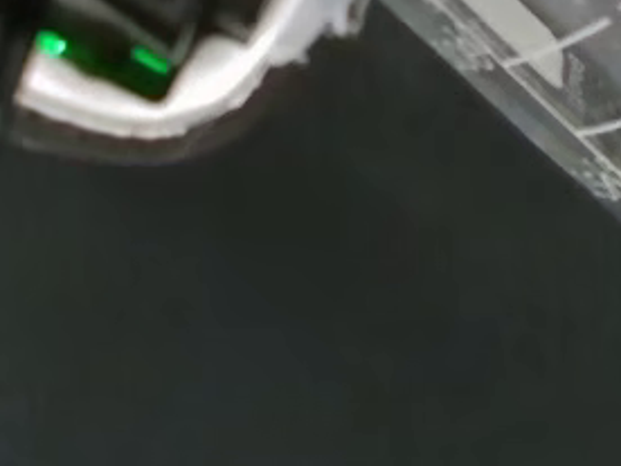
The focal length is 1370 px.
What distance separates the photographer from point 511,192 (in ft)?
0.916

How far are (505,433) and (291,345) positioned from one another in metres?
0.047

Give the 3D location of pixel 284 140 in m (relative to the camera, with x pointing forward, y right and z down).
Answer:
(0.275, -0.005, -0.019)

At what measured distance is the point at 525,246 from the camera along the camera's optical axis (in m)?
0.279

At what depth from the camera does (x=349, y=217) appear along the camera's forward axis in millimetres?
275

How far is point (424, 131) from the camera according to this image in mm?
278

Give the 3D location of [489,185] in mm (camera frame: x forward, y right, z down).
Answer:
(279, 37, -10)

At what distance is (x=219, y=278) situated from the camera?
272 millimetres

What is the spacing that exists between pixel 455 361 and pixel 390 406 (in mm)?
16

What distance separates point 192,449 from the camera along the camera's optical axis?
0.269 meters

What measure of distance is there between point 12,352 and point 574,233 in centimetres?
11.5

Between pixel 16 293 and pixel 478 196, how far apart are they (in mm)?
93

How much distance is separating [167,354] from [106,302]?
1.6cm

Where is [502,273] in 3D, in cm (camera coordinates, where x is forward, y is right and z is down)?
(27.8, 3.9, 0.8)

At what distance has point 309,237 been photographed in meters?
0.274

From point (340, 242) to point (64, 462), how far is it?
0.068 m

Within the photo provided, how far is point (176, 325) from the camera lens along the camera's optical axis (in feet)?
0.887

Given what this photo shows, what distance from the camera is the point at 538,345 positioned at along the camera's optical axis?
0.278 meters
